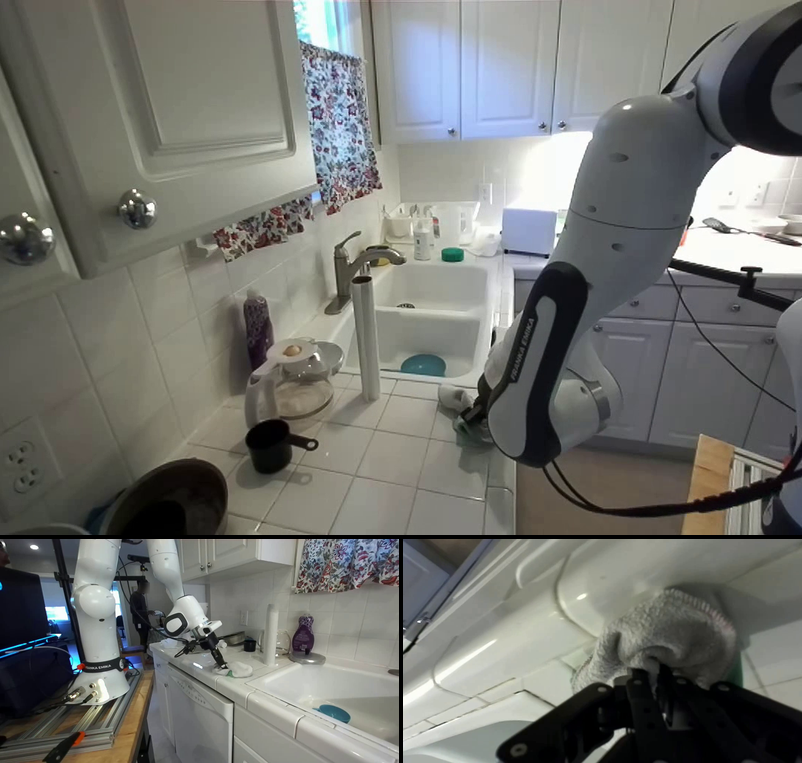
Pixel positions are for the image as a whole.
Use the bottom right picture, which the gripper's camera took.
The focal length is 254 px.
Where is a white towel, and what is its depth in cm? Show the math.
Location: (676, 631)
Edges: (595, 642), (736, 635)
Size in the image = √((736 - 595)² + (642 - 635)²) = 141 px
Physical size ≈ 8.0 cm
Distance = focal length · physical size / size in the image = 254 · 8.0 / 141 = 14.4 cm
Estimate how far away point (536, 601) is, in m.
0.159
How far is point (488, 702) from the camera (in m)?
0.250
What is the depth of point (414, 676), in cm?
25.5
